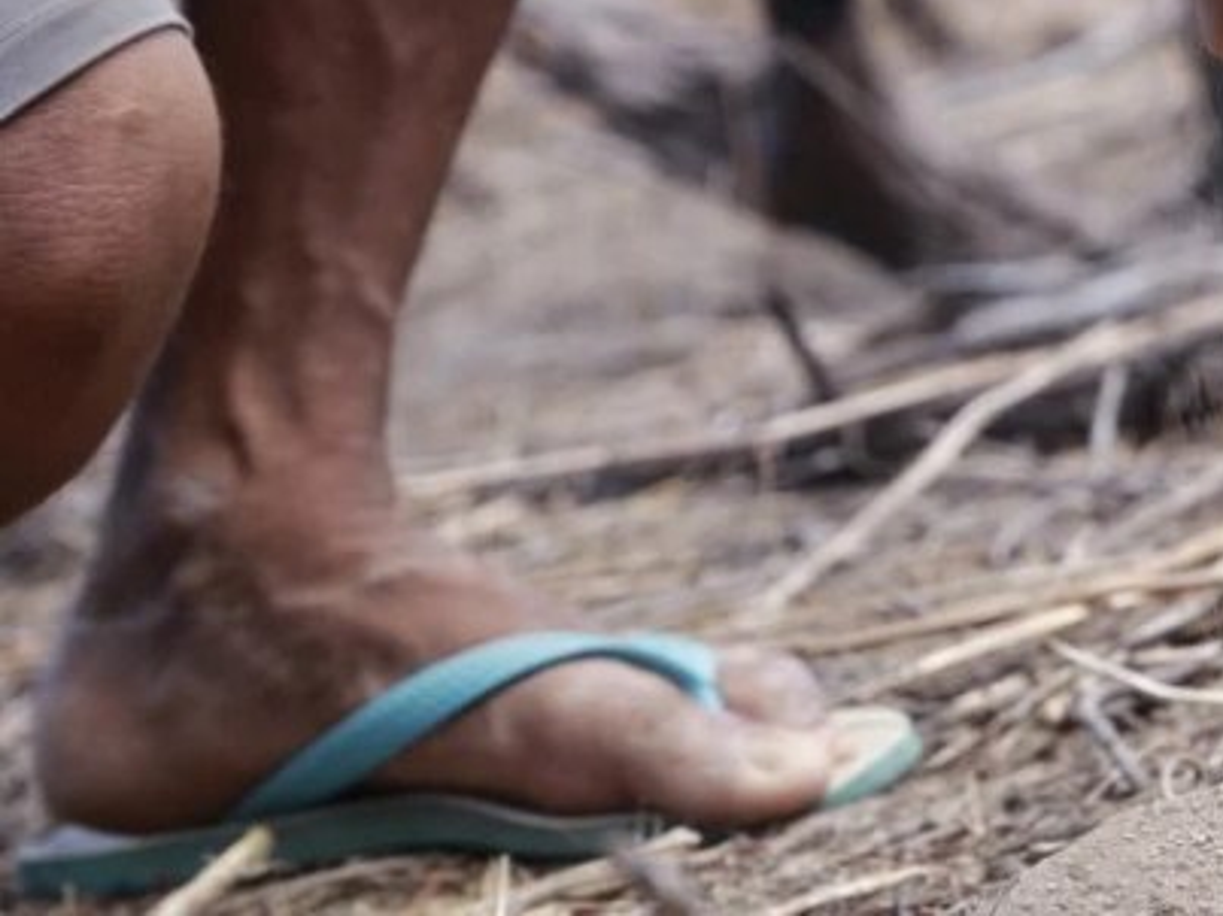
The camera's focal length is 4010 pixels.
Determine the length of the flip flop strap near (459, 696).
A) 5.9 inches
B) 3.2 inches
A
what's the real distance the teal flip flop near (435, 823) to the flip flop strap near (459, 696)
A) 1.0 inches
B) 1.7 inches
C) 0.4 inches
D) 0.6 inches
B
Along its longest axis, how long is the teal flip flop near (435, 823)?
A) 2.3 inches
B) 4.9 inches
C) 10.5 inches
C
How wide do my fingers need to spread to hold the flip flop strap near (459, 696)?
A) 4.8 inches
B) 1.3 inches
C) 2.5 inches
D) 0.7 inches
D
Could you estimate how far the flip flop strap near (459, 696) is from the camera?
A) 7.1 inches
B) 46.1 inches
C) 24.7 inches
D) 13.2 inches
B
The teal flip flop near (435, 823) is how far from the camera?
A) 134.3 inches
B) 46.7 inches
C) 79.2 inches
B
